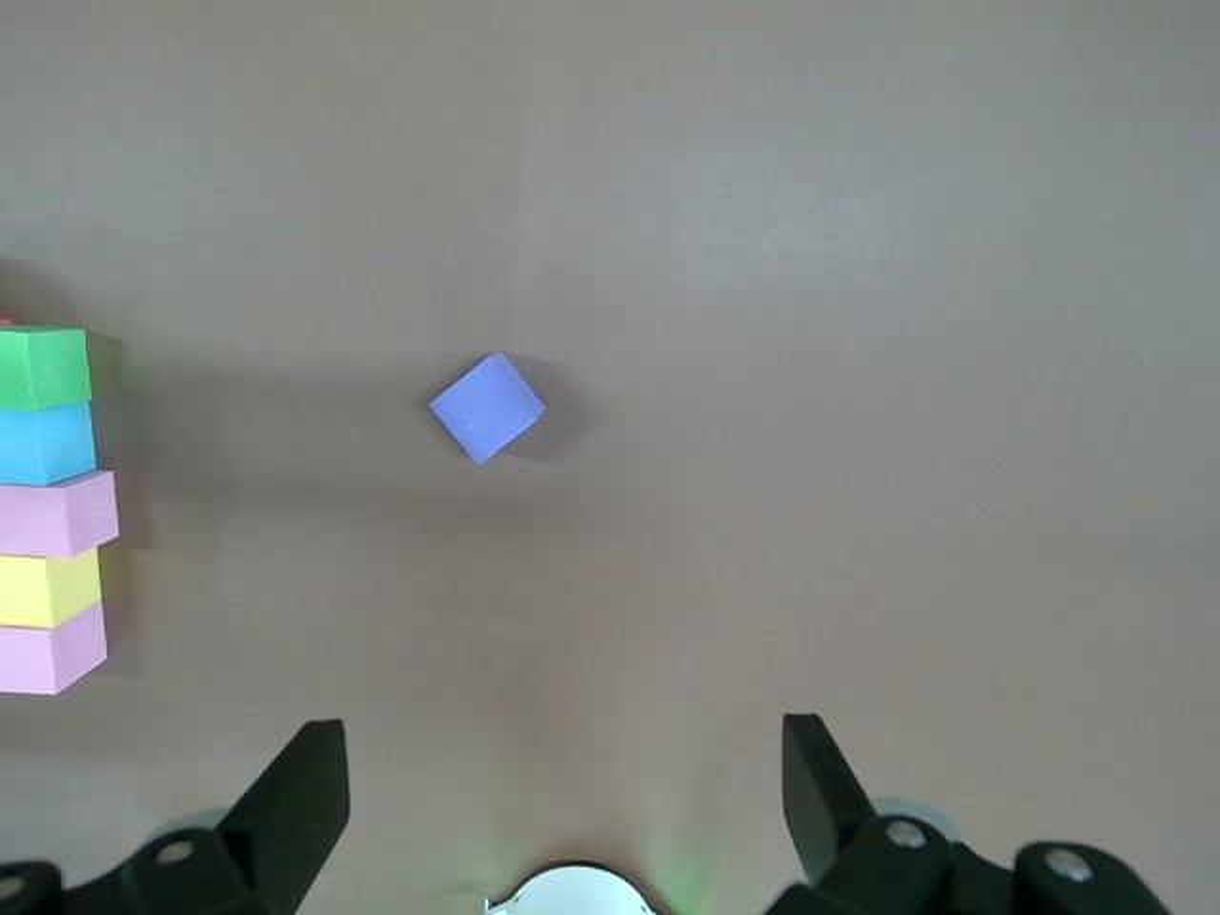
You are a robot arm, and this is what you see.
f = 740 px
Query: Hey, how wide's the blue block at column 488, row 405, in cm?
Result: Approximately 6.7cm
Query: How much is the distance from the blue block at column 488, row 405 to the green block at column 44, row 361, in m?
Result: Approximately 0.353m
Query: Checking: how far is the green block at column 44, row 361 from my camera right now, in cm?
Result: Approximately 57.1cm
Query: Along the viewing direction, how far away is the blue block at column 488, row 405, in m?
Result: Approximately 0.559m
